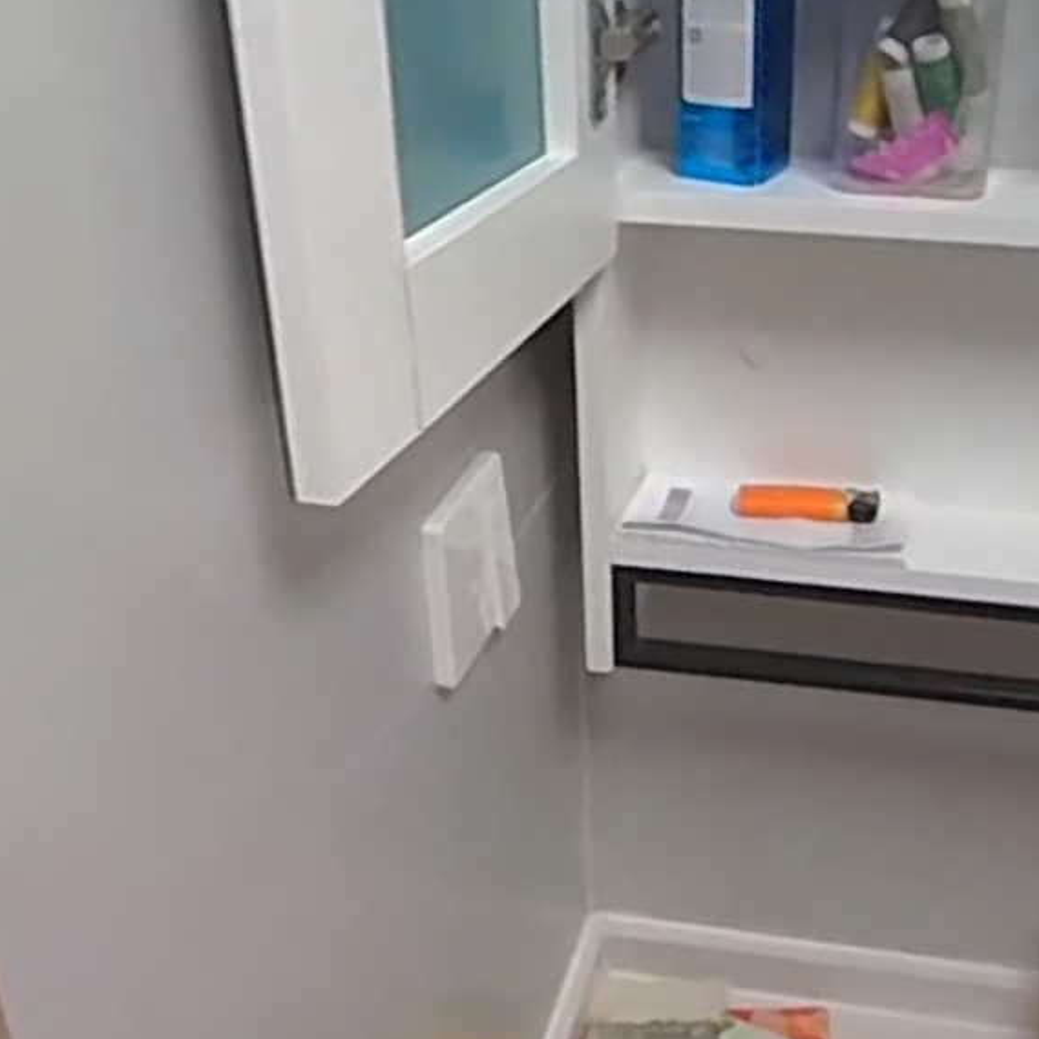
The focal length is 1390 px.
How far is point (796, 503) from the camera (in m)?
0.78
